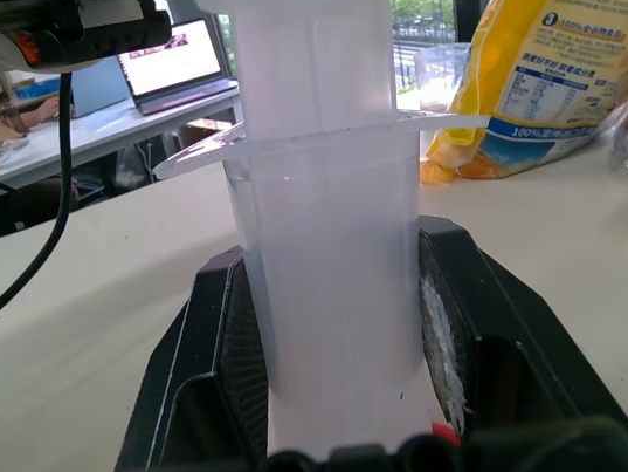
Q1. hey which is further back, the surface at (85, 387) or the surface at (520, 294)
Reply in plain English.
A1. Comparing the surface at (85, 387) with the surface at (520, 294), the object at greater depth is the surface at (85, 387).

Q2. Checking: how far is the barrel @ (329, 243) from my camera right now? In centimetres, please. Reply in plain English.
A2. The image puts the barrel @ (329, 243) at a depth of 7.8 cm.

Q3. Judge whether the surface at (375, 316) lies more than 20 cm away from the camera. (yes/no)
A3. no

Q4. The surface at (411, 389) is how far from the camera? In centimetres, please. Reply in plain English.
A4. The surface at (411, 389) appears at a camera distance of 9.1 cm.

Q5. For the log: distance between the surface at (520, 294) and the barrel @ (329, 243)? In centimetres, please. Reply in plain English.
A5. A string stretched from the surface at (520, 294) to the barrel @ (329, 243) would measure 3.0 cm.

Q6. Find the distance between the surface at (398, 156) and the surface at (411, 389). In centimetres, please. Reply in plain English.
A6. The straight-line distance between the surface at (398, 156) and the surface at (411, 389) is 4.5 cm.

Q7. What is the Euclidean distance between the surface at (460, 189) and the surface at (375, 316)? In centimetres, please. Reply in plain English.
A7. Taking depth into account, the surface at (460, 189) and the surface at (375, 316) are 33.8 cm apart.

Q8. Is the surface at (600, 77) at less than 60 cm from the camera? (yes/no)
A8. yes

